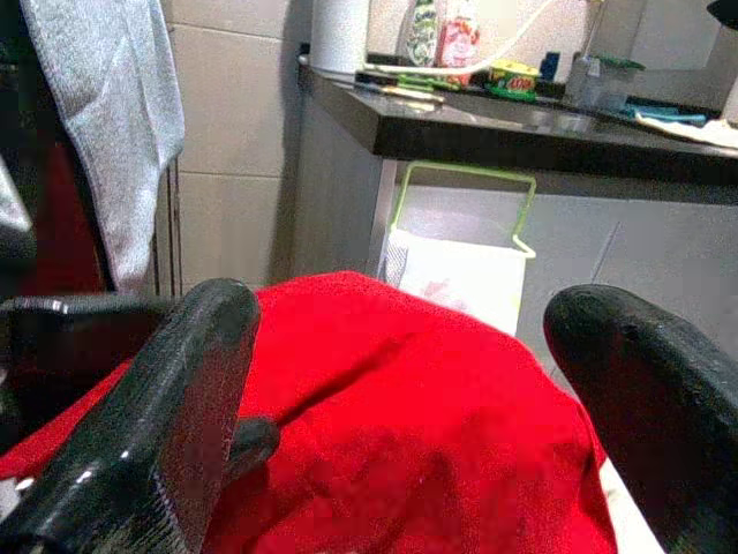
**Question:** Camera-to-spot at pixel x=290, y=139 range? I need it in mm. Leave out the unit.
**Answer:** 1007

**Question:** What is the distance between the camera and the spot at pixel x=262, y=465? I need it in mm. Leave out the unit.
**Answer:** 171

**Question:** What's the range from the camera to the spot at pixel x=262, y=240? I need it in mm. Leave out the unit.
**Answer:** 1102

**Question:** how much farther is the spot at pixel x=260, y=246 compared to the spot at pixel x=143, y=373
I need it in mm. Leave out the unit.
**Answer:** 1041

